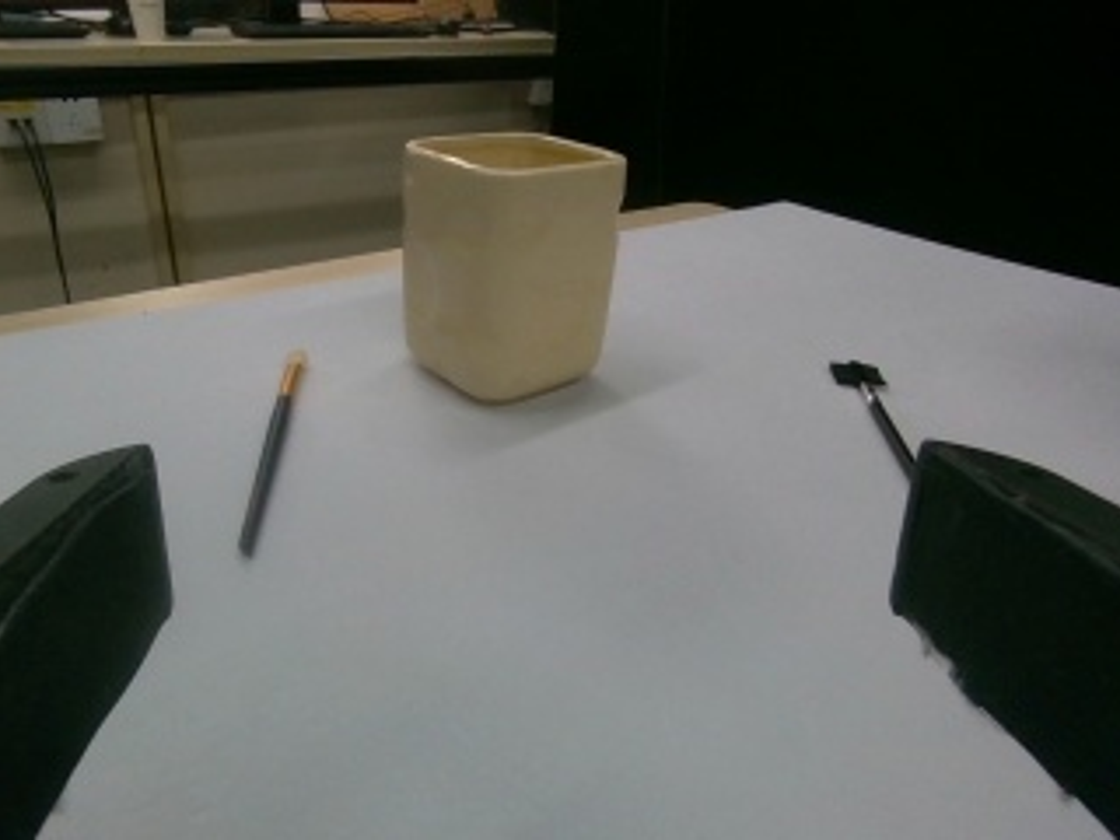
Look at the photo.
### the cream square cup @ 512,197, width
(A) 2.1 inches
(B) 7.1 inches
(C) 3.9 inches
C

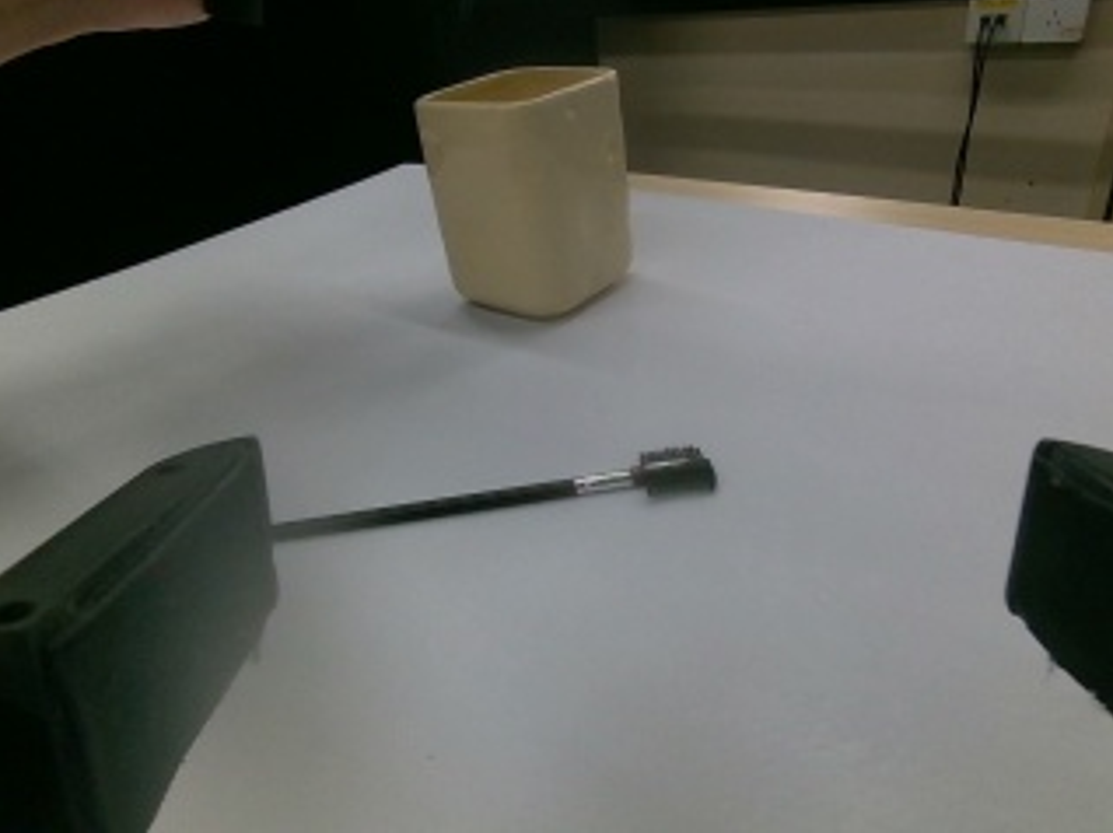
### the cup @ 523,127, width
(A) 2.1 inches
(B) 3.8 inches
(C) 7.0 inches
B

